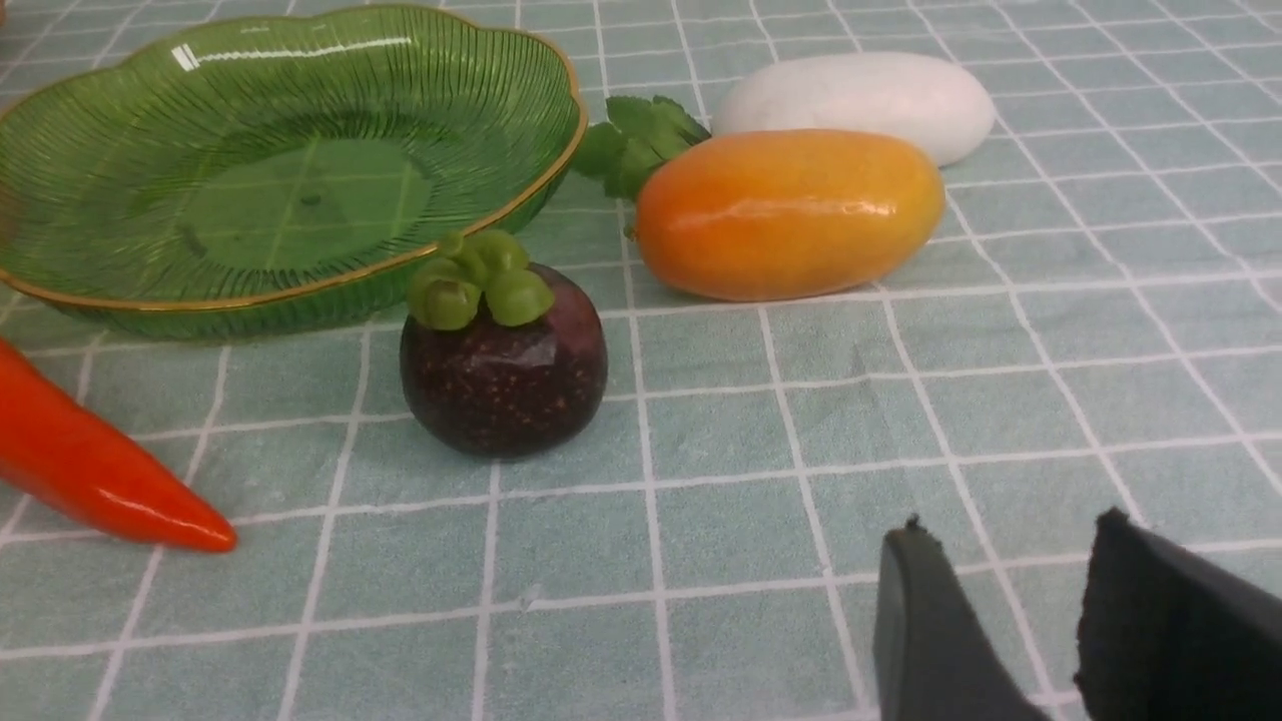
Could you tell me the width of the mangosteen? 2.6 inches
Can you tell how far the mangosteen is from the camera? 10.3 inches
